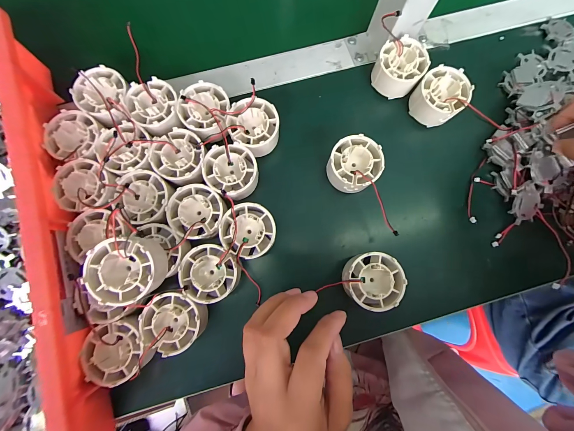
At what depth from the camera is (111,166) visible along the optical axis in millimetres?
258

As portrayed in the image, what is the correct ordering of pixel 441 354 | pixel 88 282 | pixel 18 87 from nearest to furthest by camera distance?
pixel 88 282, pixel 18 87, pixel 441 354

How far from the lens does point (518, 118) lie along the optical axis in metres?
0.30

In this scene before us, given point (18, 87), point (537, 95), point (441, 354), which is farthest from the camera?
point (441, 354)

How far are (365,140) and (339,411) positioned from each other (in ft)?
0.75

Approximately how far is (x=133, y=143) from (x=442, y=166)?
1.096 feet

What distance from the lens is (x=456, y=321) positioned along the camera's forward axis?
1032 millimetres

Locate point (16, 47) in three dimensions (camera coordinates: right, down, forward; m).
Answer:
(-0.256, -0.159, 0.249)

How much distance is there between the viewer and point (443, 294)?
27.4cm

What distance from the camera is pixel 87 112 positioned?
262 mm

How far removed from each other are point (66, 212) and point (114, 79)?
14.2cm

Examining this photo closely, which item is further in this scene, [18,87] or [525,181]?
[525,181]

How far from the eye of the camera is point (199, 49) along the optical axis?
29.00 inches

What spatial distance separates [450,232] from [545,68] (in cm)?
24.0

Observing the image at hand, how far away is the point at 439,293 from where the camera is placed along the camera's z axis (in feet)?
0.91

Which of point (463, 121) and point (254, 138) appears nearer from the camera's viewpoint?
point (254, 138)

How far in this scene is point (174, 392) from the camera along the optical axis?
0.26m

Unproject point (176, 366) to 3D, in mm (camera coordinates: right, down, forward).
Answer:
(-110, 150, 261)

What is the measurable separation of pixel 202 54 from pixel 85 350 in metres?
0.77

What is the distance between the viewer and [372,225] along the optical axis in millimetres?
311

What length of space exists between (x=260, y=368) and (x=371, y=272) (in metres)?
0.14

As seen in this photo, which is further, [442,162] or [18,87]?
[442,162]

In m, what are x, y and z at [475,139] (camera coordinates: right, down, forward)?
(0.213, -0.086, 0.297)
